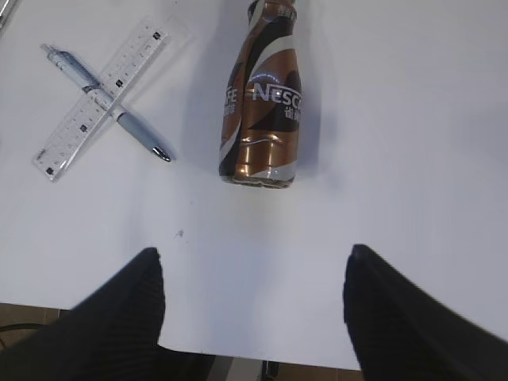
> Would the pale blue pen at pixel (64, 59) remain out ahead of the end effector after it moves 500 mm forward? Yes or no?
no
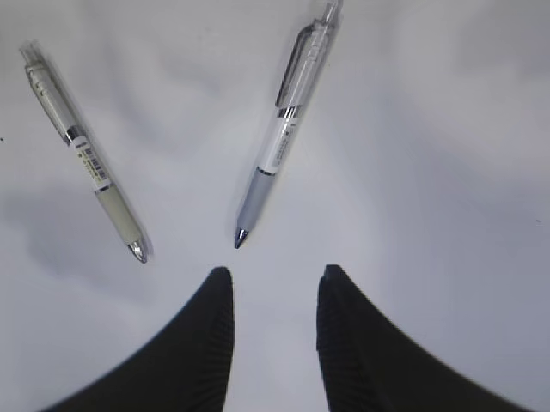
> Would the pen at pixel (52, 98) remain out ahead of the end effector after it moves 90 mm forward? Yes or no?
yes
